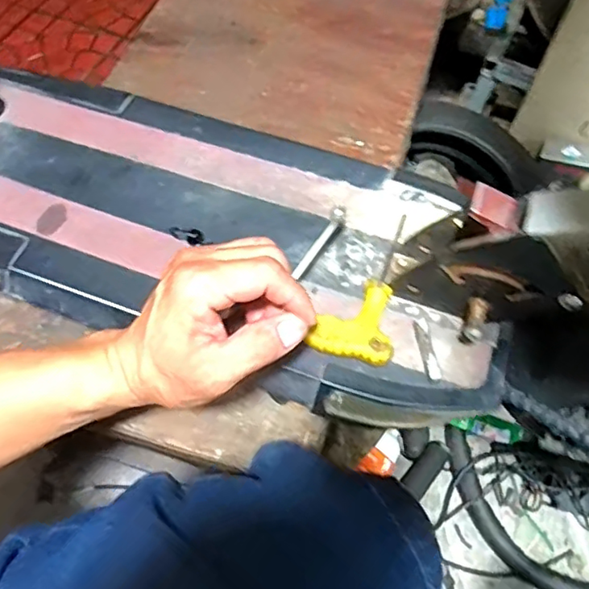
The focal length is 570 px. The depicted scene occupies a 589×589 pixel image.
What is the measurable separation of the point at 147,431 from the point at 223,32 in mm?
487

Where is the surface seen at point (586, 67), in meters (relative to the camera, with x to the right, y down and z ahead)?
(0.419, -0.326, 0.792)

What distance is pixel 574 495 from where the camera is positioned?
2.551 ft

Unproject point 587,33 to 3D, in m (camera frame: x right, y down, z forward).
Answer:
(0.405, -0.361, 0.762)

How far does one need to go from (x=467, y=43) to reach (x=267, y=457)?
1020 millimetres

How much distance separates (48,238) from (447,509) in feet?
2.081

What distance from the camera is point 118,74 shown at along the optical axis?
2.140 feet

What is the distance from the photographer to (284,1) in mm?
701

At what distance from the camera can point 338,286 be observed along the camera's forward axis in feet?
1.435

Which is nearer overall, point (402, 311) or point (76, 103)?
point (402, 311)

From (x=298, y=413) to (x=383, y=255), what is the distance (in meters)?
0.147

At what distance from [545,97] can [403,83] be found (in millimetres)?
350

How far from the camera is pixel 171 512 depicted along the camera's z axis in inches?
14.44

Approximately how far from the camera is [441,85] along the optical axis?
3.553ft

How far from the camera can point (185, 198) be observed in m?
0.470

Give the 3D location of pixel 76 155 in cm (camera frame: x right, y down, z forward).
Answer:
(-19.0, -12.1, 49.0)

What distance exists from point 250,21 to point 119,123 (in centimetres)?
27.9

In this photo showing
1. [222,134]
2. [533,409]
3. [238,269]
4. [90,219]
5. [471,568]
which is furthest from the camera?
[471,568]

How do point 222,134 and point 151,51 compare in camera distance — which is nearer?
point 222,134

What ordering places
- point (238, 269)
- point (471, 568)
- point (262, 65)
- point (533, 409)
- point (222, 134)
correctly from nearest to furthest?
point (238, 269) < point (533, 409) < point (222, 134) < point (262, 65) < point (471, 568)

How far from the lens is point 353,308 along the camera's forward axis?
42.7 centimetres

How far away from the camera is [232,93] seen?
63.9cm
